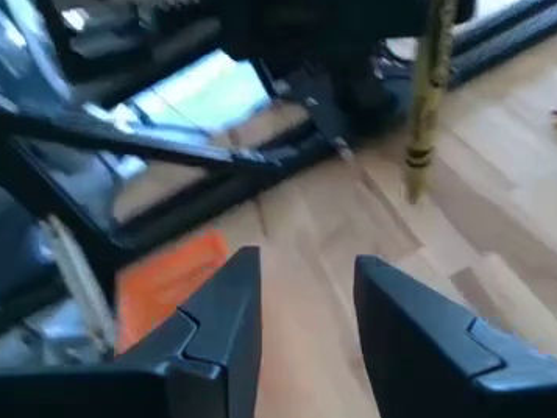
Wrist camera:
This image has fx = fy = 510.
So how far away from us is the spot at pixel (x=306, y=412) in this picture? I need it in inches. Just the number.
16
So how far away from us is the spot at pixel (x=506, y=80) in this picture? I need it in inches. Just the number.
22
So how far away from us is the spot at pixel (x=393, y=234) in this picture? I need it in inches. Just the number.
19
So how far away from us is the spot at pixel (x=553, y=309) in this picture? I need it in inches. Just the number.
14
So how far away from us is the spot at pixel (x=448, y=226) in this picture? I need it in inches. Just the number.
18
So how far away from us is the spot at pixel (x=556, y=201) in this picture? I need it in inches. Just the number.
17
